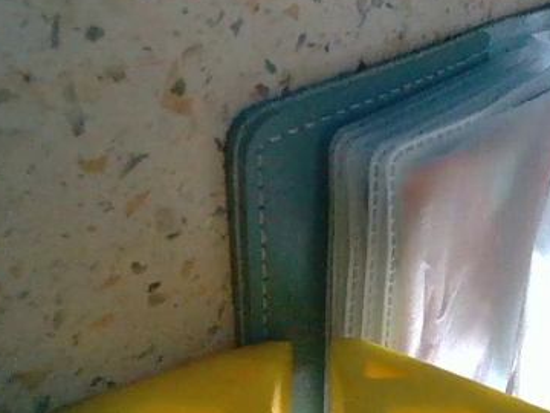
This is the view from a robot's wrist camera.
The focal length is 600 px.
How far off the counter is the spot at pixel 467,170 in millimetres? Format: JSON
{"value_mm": 16}
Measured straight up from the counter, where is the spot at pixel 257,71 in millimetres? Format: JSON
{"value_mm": 0}
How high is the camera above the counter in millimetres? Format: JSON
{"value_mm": 53}
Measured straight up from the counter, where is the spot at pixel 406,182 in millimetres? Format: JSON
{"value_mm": 15}
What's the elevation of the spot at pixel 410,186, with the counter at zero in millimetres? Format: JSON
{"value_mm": 15}
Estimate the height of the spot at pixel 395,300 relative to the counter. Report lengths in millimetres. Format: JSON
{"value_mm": 16}
